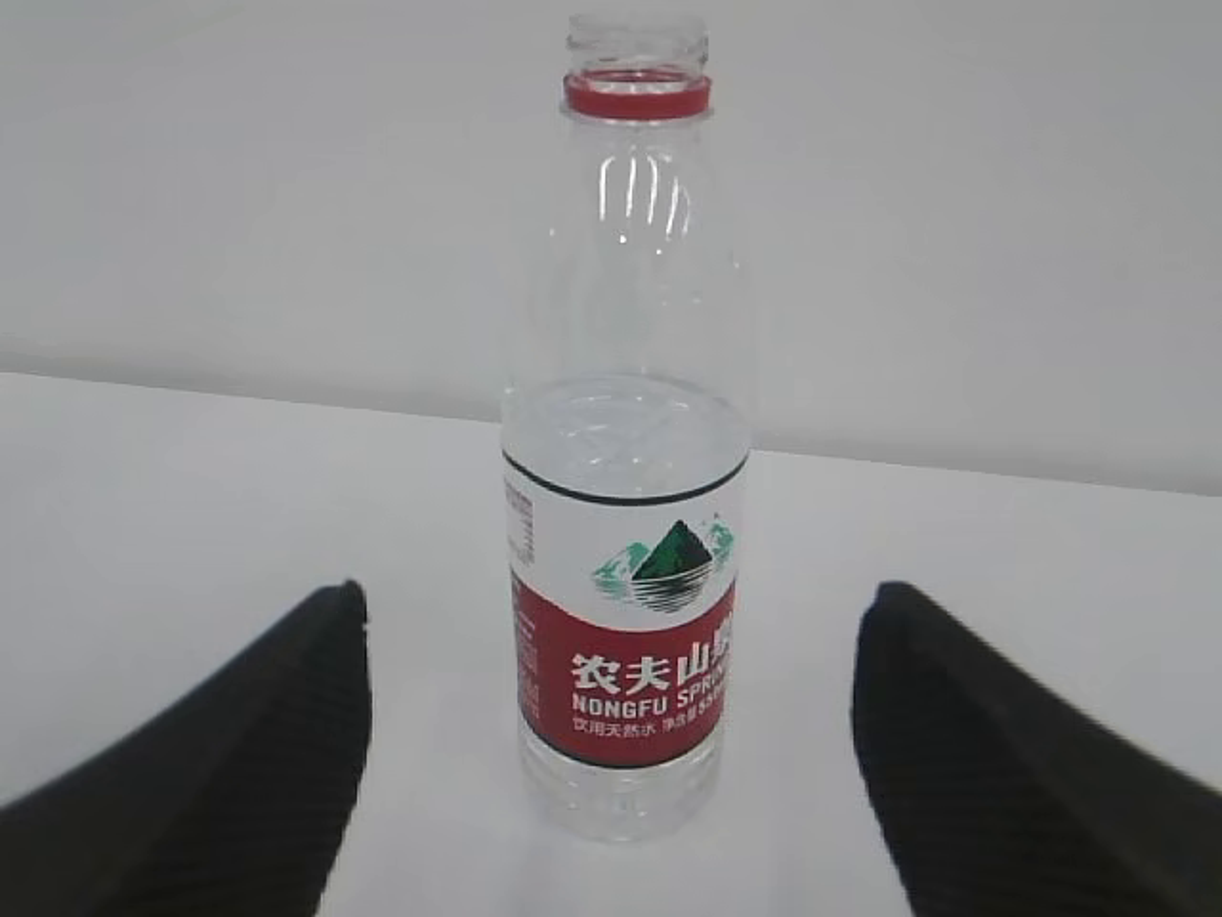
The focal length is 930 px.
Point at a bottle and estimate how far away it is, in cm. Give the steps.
Pixel: (625, 434)
Edge pixels: (503, 420), (749, 434)
Span in pixels = sqrt((749 - 503)^2 + (434 - 420)^2) = 246 px
Actual span ≈ 6.1 cm
Distance from the camera = focal length * actual span / span in pixels = 930 * 6.1 / 246 = 23.1 cm
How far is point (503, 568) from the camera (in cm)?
39.9
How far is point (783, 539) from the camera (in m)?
0.419
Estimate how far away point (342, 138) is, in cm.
46.0
